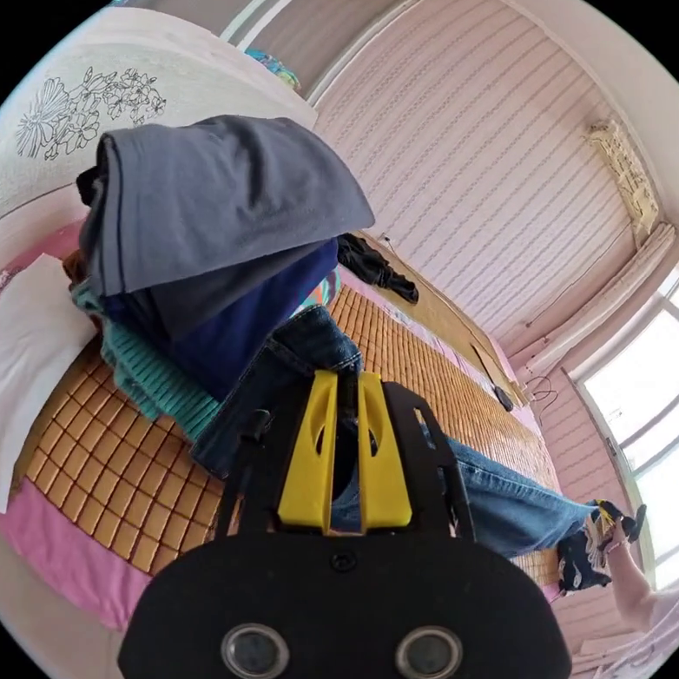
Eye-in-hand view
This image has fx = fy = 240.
From the camera's point of view, is pixel <438, 350> or pixel <548, 338> farther away? Answer in JSON.
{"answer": "pixel <548, 338>"}
Compare the depth of pixel <260, 260> and pixel <471, 429>. Which is farther? Answer in JSON.
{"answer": "pixel <471, 429>"}
Distance between pixel <548, 338> and pixel <260, 260> please
(in centimetres) Answer in JSON.
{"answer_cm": 265.8}
Which is nearer to the camera, would you say: pixel <242, 288> or pixel <414, 225>? Answer in JSON.
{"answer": "pixel <242, 288>"}
Estimate the camera's range to pixel <549, 473>. (in centimetres) Answer in JSON.
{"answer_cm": 96.7}
Find the real distance, not the image one, between pixel <438, 350> and pixel <242, 288>. (in centimetres) Answer in JSON.
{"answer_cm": 93.8}
Not the pixel distance, the real one: how far is pixel <471, 429> from pixel <414, 225> (centimetres)? Answer in JSON.
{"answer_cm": 149.6}
